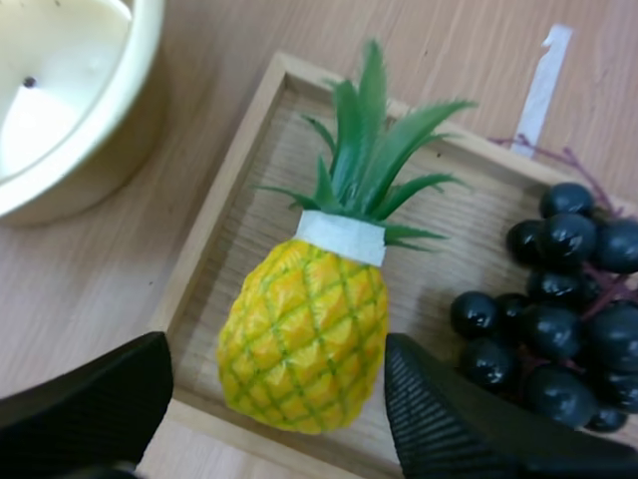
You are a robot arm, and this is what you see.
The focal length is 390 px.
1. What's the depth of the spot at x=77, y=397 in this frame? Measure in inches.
2.9 in.
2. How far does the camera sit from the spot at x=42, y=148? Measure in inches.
7.2 in.
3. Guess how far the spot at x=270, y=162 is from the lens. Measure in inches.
7.2 in.
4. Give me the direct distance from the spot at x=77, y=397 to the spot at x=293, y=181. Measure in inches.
5.1 in.
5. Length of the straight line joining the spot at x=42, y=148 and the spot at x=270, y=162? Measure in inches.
4.3 in.
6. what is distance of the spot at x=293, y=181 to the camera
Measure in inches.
7.2 in.
